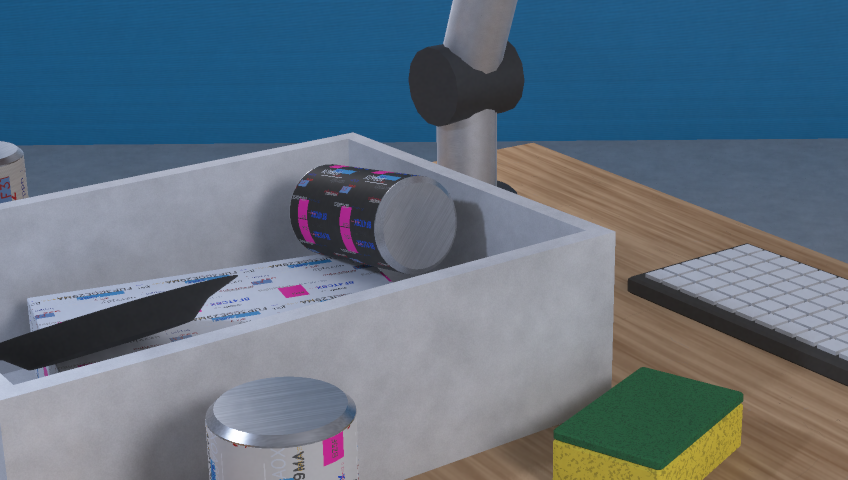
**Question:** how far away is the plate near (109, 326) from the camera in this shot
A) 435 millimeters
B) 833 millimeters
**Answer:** B

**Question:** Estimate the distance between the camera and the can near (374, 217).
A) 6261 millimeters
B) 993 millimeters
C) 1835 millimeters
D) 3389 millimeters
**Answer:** B

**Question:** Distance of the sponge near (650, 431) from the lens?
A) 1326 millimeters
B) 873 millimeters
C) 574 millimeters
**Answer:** B

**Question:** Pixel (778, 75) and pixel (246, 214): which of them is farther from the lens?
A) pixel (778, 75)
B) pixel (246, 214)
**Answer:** A

